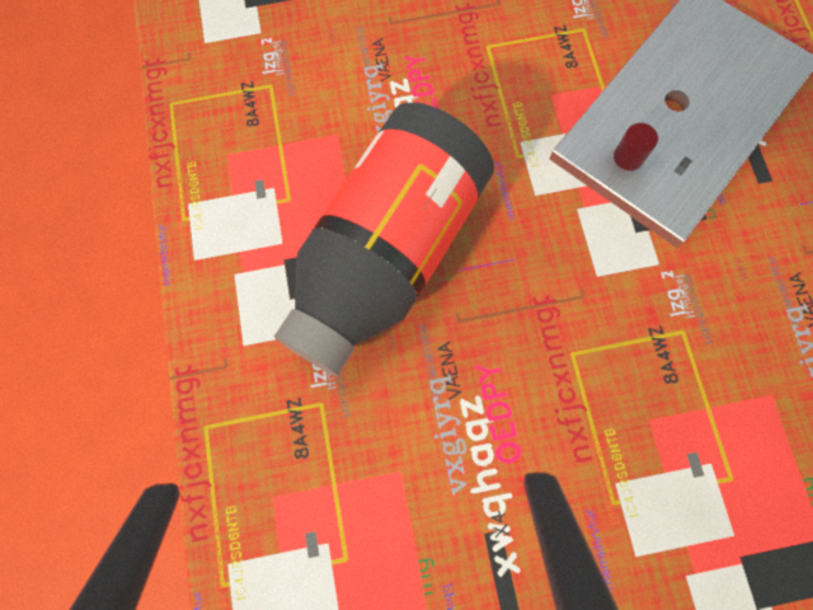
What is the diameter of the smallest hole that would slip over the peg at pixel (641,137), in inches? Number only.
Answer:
0.6
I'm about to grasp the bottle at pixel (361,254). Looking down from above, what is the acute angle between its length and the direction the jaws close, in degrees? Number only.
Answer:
58
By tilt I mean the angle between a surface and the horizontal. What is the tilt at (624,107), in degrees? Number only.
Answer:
0
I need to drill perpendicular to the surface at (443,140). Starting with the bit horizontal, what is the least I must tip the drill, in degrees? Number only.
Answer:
76
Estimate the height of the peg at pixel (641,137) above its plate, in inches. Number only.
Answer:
0.7
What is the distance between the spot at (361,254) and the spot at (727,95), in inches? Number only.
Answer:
7.9
